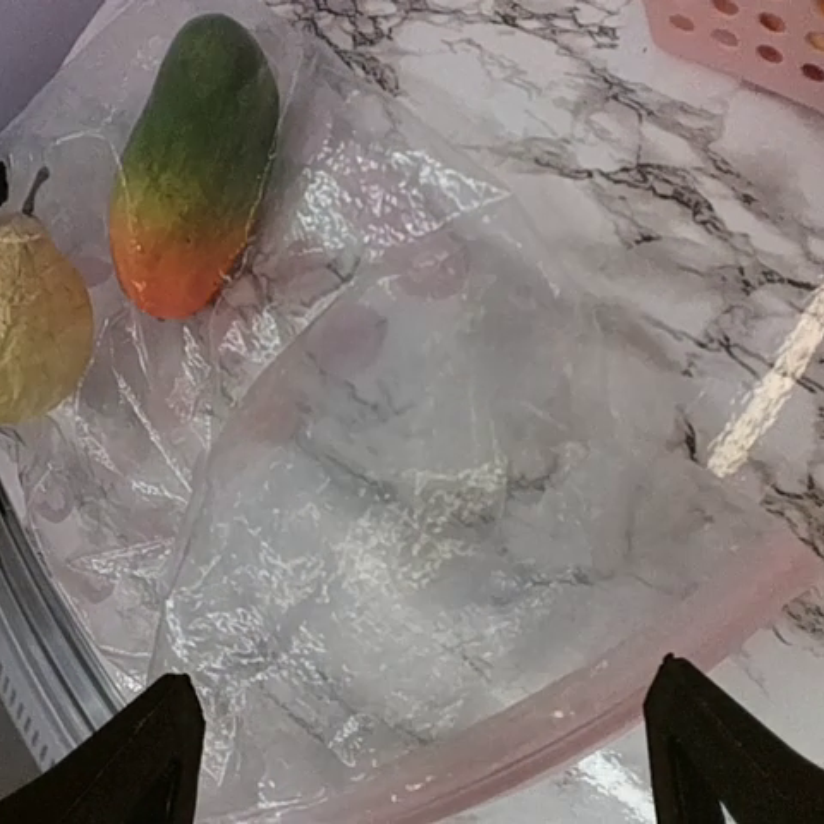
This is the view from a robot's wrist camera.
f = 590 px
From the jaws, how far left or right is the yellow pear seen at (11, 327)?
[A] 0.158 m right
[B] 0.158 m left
[B]
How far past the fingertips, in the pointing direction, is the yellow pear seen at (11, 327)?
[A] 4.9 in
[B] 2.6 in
[A]
